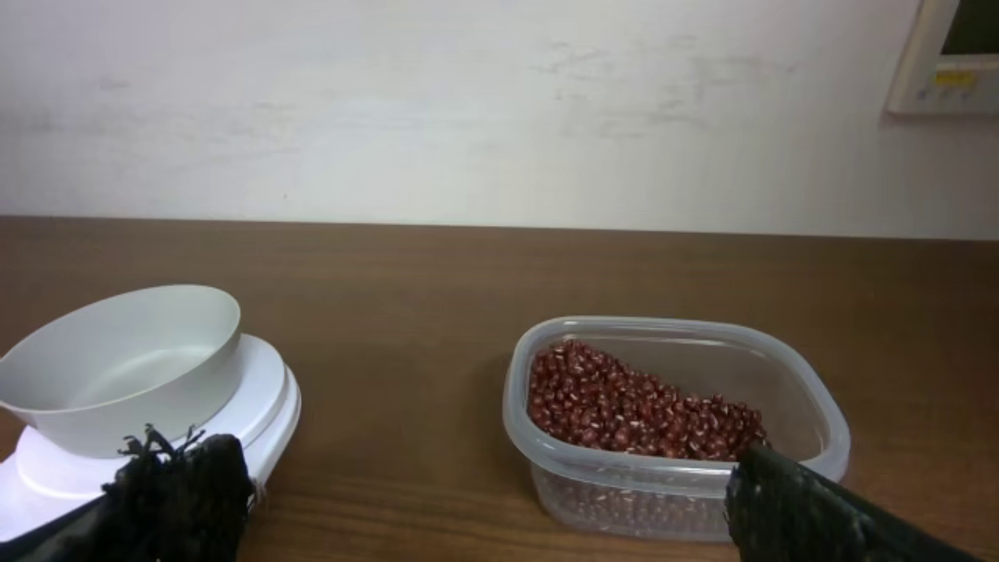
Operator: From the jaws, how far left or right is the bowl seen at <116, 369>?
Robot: Left: 24.8 cm.
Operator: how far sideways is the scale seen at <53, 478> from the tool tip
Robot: Left: 23.4 cm.
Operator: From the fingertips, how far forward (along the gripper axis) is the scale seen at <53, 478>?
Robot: 12.4 cm.
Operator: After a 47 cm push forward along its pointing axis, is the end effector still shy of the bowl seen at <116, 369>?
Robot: No.
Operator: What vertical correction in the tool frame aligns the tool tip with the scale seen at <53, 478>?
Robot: Down: 13.5 cm.
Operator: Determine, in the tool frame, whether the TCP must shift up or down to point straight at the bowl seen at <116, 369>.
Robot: Down.
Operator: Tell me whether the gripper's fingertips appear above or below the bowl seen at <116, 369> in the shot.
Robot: Below.
